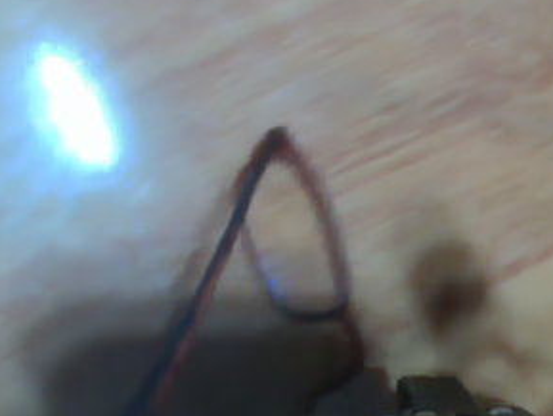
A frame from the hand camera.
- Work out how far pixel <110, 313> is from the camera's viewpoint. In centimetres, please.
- Its depth is about 24.8 cm.
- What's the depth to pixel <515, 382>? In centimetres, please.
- 27.7 cm from the camera.
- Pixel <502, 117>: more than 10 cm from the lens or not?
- Yes.
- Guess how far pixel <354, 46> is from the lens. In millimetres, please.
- It's 266 mm away.
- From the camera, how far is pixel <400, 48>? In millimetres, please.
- About 269 mm.
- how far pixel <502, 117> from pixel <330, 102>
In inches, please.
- Close to 2.3 in.
